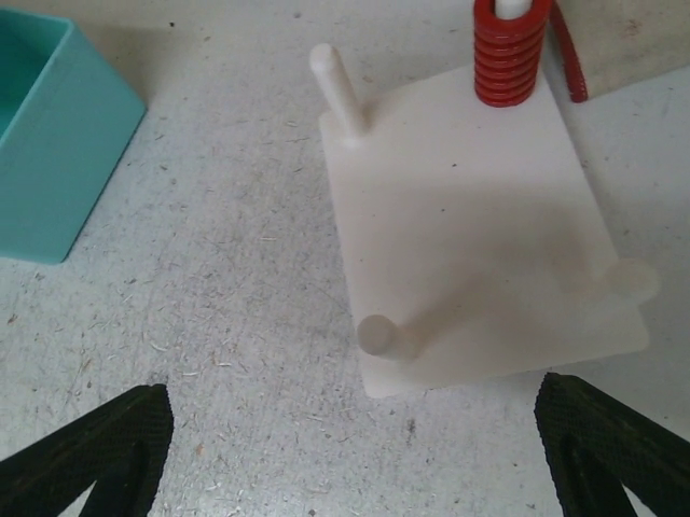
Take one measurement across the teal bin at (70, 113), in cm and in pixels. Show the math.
Actual size ≈ 13.7 cm
Opposite edges: (72, 22), (72, 243)
Apparent size = 243 − 22 = 221 px
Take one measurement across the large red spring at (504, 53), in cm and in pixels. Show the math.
Actual size ≈ 2.7 cm
Opposite edges: (474, 53), (539, 53)
Apparent size = 539 − 474 = 65 px
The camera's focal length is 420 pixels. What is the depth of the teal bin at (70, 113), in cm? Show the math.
Distance from the camera = focal length × actual size ÷ apparent size = 420 × 13.7 ÷ 221 = 26.0 cm
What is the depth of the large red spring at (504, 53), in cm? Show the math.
Distance from the camera = focal length × actual size ÷ apparent size = 420 × 2.7 ÷ 65 = 17.4 cm
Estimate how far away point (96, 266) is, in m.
0.273
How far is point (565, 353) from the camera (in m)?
0.175
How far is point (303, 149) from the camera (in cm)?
25.6
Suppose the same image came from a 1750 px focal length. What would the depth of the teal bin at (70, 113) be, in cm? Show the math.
Distance from the camera = focal length × actual size ÷ apparent size = 1750 × 13.7 ÷ 221 = 108.5 cm
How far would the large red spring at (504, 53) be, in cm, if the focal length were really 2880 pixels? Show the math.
Distance from the camera = focal length × actual size ÷ apparent size = 2880 × 2.7 ÷ 65 = 119.6 cm
